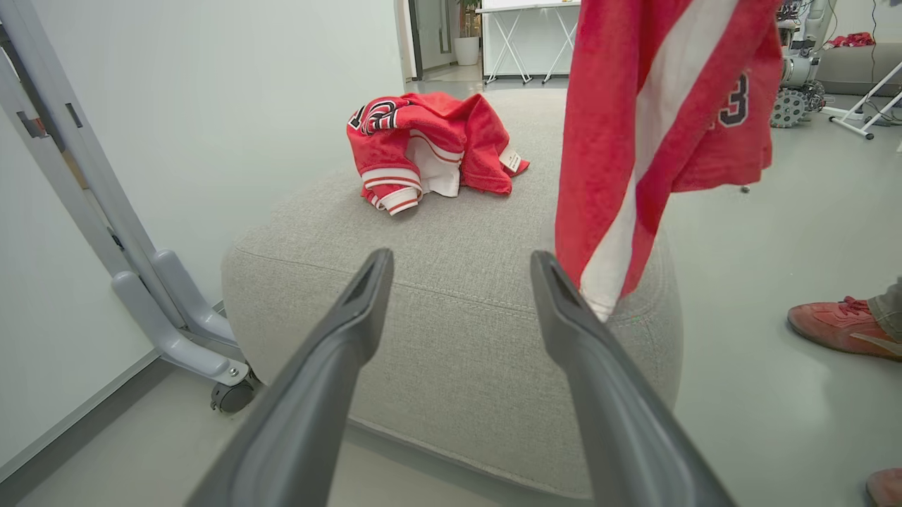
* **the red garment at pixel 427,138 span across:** 0.12 meters
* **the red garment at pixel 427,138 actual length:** 0.18 meters
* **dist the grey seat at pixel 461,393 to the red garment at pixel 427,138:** 0.27 meters
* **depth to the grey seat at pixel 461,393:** 0.33 meters
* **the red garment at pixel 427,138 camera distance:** 0.38 meters
